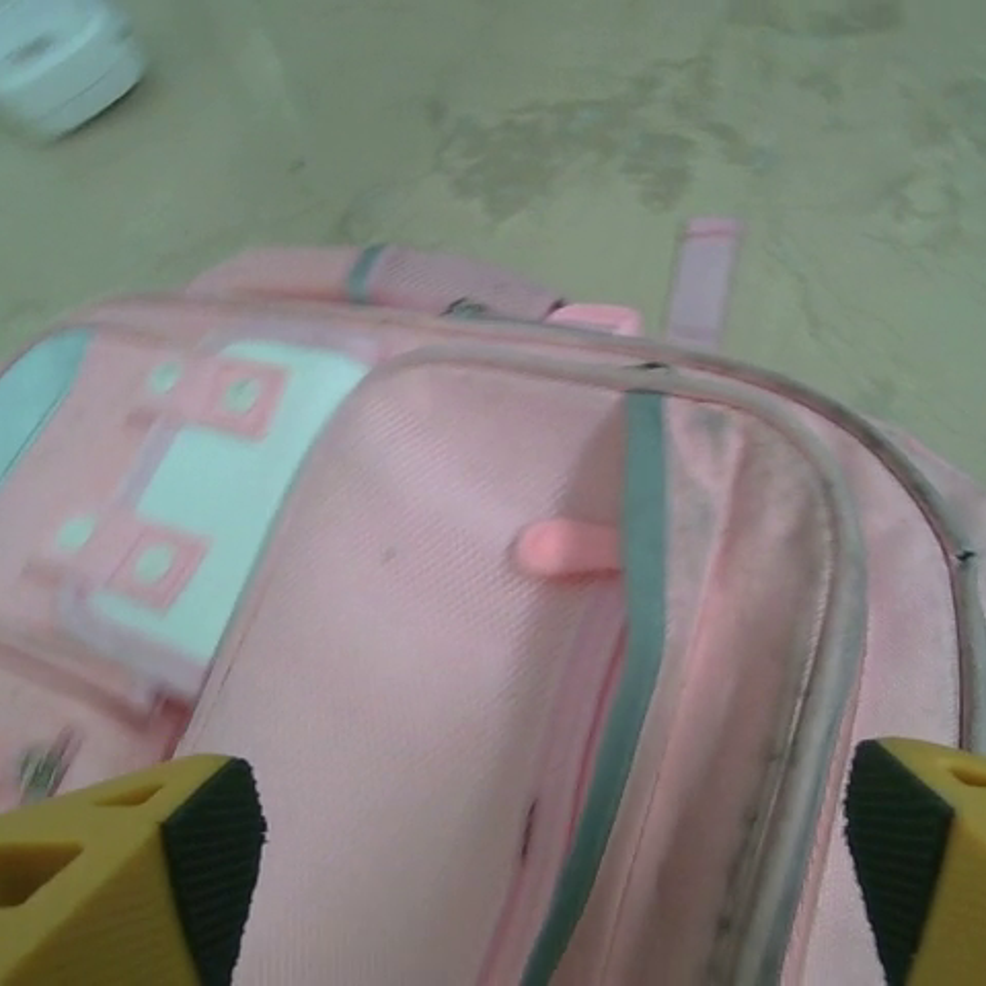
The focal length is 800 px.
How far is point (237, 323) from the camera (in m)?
0.28
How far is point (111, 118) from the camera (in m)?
0.51
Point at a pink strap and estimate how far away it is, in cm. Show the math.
Position in the image: (707, 251)
Edges: (674, 276), (729, 286)
Span in pixels = √((729 − 674)² + (286 − 276)²) = 56 px
Real span ≈ 2.7 cm
Distance from the camera = focal length × real span ÷ span in pixels = 800 × 2.7 ÷ 56 = 38.6 cm
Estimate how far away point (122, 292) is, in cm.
43.1
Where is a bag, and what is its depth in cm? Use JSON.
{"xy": [288, 555], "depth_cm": 22.3}
